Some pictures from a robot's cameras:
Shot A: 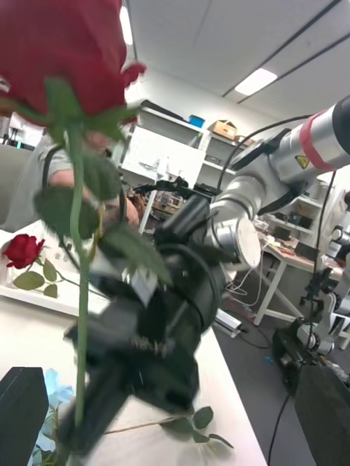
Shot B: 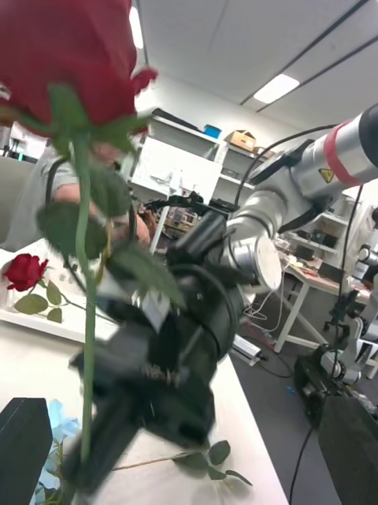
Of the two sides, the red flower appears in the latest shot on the left.
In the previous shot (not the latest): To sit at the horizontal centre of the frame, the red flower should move right.
